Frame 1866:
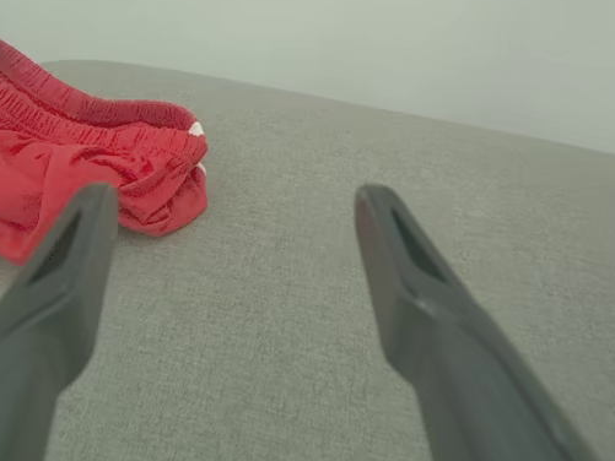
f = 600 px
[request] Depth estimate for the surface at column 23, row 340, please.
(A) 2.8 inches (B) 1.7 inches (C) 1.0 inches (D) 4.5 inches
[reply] (A) 2.8 inches
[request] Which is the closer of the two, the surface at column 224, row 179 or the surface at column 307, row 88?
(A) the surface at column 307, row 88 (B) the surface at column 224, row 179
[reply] (B) the surface at column 224, row 179
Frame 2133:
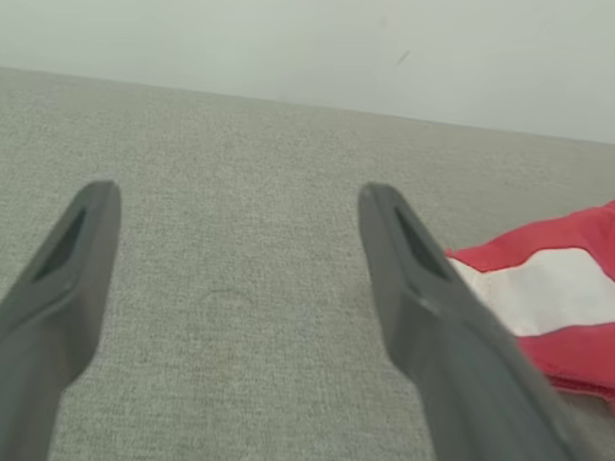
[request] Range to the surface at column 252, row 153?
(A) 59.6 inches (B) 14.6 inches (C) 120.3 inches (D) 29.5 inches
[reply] (B) 14.6 inches
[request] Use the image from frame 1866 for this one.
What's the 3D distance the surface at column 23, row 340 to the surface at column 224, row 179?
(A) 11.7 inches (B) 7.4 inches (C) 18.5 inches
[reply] (A) 11.7 inches
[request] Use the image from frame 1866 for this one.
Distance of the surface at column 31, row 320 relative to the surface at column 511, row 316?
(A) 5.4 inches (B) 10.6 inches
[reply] (B) 10.6 inches
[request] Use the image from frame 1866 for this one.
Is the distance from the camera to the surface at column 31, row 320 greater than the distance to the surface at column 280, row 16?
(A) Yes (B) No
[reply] (B) No
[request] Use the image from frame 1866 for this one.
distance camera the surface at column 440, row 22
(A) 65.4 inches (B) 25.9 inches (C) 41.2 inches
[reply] (B) 25.9 inches
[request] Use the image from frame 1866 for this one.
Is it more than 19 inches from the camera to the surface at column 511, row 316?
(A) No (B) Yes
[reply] (A) No
